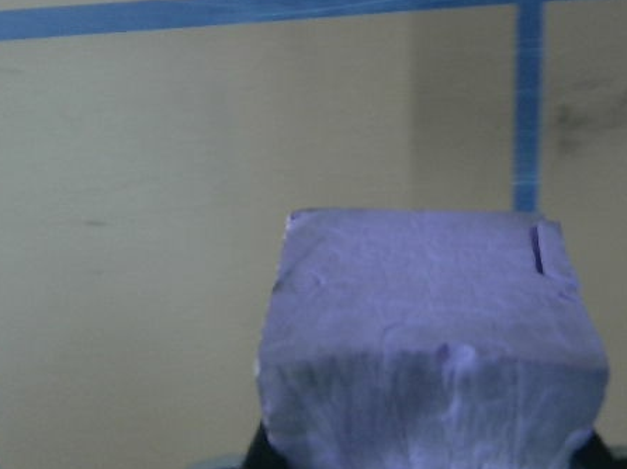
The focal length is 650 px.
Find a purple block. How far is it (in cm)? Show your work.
Location: (426, 326)
Endpoints: (257, 358), (606, 358)
Size in the image = 606 − 257 = 349 px
True size ≈ 5.7 cm
Distance from the camera = focal length × true size / size in the image = 650 × 5.7 / 349 = 10.6 cm
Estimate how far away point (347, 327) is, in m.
0.111
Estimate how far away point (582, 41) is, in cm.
23.3
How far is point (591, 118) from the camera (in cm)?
24.5
